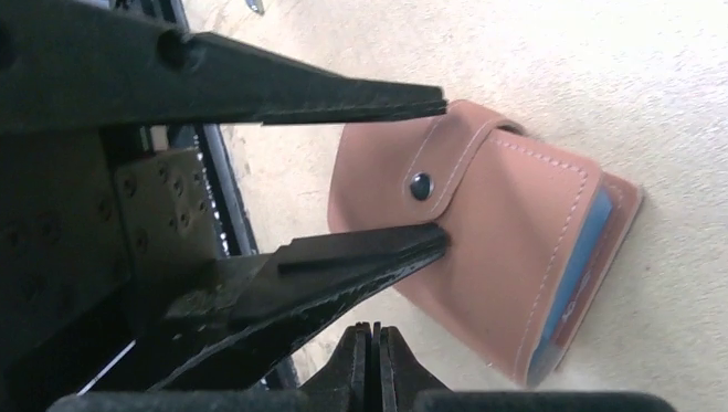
1. Which has more distance from the camera: the spot at column 420, row 334 or the spot at column 72, row 333?
The spot at column 420, row 334.
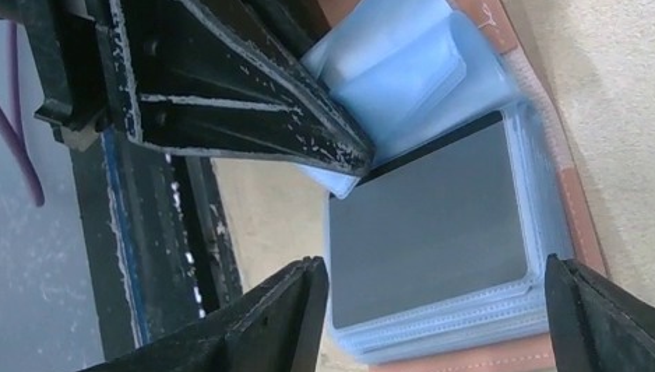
2. Which has more distance from the camera: the spot at column 136, row 361 or the spot at column 91, row 115?
The spot at column 91, row 115.
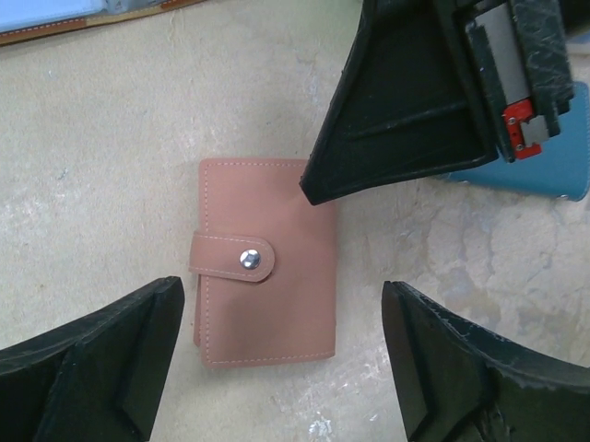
3. Which has more distance from the camera: the spot at column 104, row 417 or the spot at column 484, row 266?
The spot at column 484, row 266.
